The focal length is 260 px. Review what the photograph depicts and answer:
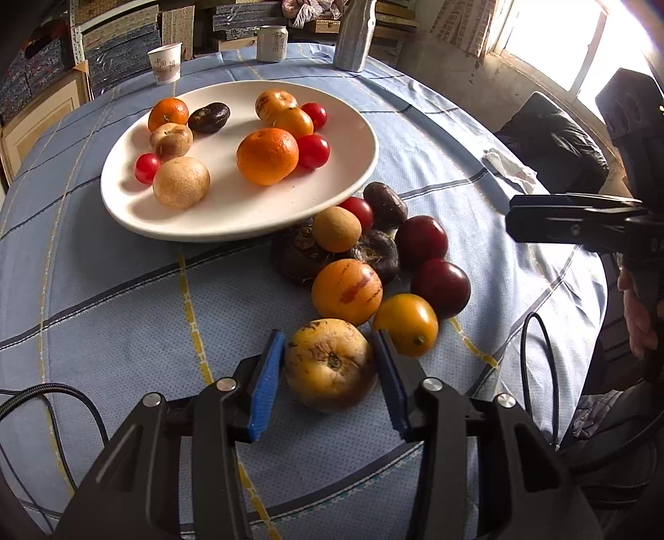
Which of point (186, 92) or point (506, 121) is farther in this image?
point (506, 121)

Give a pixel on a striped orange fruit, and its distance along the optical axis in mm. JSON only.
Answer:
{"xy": [347, 292], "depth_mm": 128}

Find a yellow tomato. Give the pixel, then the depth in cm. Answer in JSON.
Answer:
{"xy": [406, 325], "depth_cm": 12.3}

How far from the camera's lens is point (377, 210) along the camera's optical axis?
18.0 cm

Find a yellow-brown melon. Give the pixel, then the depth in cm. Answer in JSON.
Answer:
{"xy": [330, 364], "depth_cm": 10.6}

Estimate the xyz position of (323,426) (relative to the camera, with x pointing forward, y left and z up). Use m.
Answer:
(0.120, 0.003, -0.082)

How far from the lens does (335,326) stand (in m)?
0.115

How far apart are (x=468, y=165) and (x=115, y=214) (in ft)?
1.239

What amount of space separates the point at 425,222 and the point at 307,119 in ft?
0.453

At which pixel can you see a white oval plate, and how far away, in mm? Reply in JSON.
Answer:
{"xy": [233, 216], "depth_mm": 172}

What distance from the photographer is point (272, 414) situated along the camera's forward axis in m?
0.121

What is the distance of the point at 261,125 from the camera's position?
0.786 ft

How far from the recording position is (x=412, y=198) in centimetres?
22.8

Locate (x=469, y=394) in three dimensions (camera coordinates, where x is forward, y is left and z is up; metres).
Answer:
(0.125, -0.086, -0.073)

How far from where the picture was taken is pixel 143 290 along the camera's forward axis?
0.143 m

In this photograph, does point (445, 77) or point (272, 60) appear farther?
point (445, 77)

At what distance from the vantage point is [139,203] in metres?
0.162

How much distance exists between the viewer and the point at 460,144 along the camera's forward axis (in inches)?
11.34

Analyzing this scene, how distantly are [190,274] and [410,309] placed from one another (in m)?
0.140

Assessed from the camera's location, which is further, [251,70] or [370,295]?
[251,70]

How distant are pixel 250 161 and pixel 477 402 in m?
0.191
